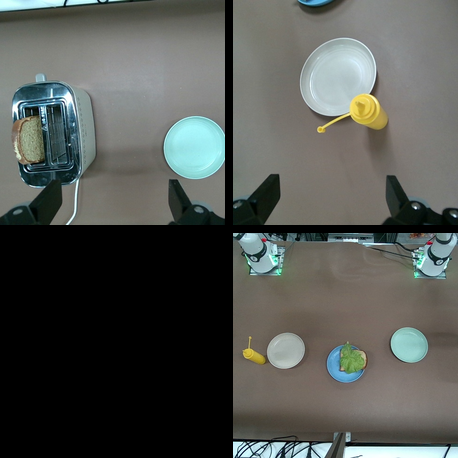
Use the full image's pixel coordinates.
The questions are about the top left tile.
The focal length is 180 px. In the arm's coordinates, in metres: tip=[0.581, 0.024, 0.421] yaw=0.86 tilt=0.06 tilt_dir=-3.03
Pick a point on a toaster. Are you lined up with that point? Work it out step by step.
Toaster: pixel (81, 128)
Where the gripper would land: (130, 127)
Offset right in the image ≈ -0.112 m
Offset up in the image ≈ 0.017 m
Image right, in the arm's axes = (cos(yaw), sin(yaw)) = (cos(0.86), sin(0.86)) = (0.652, 0.758)
Image up, in the arm's axes = (-sin(yaw), cos(yaw)) = (-0.758, 0.652)
Move = offset right × image right + offset up × image up = -0.112 × (0.652, 0.758) + 0.017 × (-0.758, 0.652) = (-0.086, -0.074) m
New position = tip + move = (0.581, 0.024) + (-0.086, -0.074) = (0.495, -0.050) m
Length of the move = √((-0.086)² + (-0.074)²) = 0.113 m
Lined up (within 0.02 m)? 0.113 ≥ 0.02, so no
